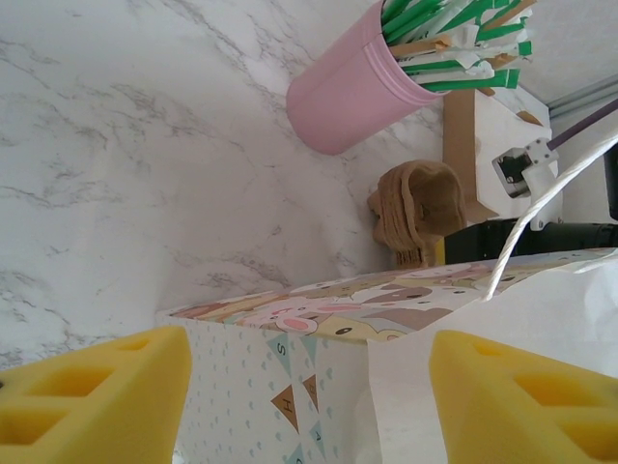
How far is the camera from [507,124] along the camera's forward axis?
624mm

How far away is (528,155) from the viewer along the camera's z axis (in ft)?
1.06

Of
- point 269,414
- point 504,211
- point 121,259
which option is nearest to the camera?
point 269,414

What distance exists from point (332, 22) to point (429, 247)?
1.070 ft

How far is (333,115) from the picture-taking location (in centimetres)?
39.1

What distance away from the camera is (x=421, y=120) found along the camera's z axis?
57.2 centimetres

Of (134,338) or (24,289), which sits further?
(24,289)

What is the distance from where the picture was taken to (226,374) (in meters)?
0.19

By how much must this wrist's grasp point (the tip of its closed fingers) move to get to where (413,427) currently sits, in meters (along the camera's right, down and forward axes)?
(0.030, 0.028, 0.015)

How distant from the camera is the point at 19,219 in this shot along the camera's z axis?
28.2cm

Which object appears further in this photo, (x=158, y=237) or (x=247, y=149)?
(x=247, y=149)

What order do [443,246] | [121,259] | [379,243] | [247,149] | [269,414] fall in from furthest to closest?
[379,243] → [247,149] → [443,246] → [121,259] → [269,414]

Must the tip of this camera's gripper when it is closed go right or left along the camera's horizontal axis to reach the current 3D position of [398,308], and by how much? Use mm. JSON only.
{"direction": "right", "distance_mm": 31}

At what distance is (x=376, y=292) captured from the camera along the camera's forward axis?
17.1cm

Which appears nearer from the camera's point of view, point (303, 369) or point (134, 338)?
point (134, 338)

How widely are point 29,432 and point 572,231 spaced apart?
1.169 ft

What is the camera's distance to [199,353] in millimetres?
221

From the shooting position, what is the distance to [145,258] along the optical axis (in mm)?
326

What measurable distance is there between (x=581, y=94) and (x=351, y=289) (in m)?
0.91

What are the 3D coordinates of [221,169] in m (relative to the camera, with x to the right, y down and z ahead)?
(-0.086, -0.062, 0.379)

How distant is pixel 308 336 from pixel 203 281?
248 millimetres

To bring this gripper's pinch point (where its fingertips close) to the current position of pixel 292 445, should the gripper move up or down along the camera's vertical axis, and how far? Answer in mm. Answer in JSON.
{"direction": "down", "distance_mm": 49}

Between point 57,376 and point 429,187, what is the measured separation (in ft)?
1.48

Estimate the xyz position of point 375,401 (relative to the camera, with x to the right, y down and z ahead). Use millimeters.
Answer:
(19, 46, 102)

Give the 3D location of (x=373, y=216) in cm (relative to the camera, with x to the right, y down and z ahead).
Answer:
(8.5, -1.9, 48.4)

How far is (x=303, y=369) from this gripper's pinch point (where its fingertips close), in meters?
0.04

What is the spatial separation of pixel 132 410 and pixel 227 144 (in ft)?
1.13
